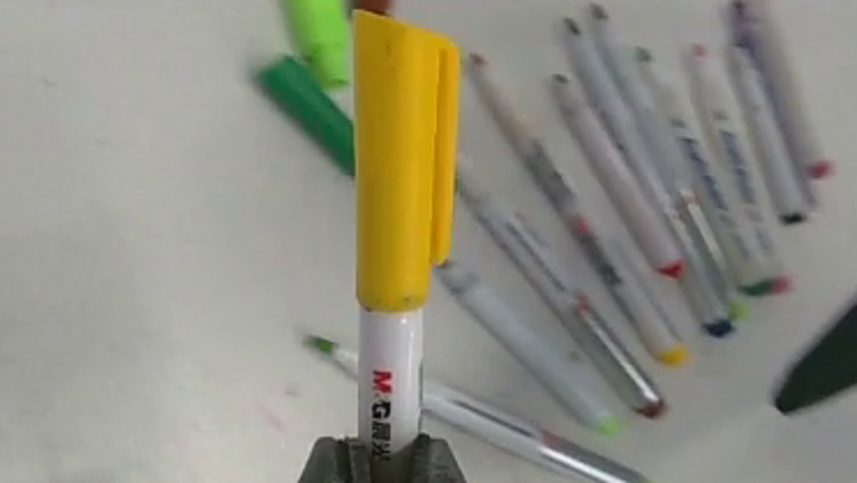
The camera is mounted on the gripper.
What length does the yellow pen cap at (407, 65) have, in inches?

1.6 inches end to end.

Looking at the picture, what's the actual width of the yellow pen cap at (407, 65), in inches?

The yellow pen cap at (407, 65): about 0.6 inches.

Could you estimate how far the yellow pen cap at (407, 65) is from the camera, in inches?

It's roughly 5.0 inches from the lens.

